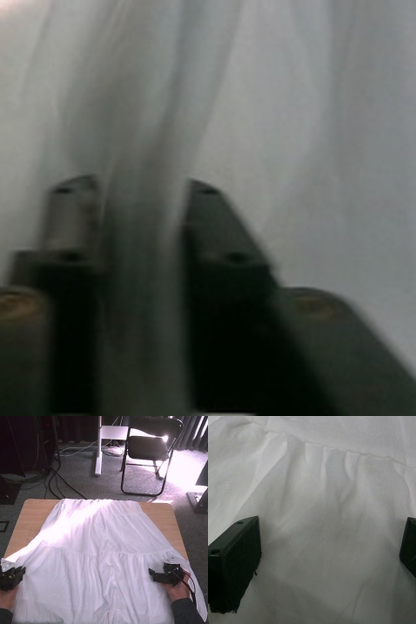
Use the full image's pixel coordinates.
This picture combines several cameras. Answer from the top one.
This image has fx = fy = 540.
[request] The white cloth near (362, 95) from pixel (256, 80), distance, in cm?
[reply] I'd say 3.5 cm.
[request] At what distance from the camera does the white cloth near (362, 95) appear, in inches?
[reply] Roughly 7.4 in from the viewpoint.
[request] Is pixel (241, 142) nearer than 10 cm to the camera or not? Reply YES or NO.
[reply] NO
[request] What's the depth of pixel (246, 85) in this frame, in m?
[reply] 0.178 m.
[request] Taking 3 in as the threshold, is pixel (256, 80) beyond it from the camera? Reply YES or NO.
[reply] YES
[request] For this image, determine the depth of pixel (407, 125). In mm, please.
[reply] Somewhere near 188 mm.
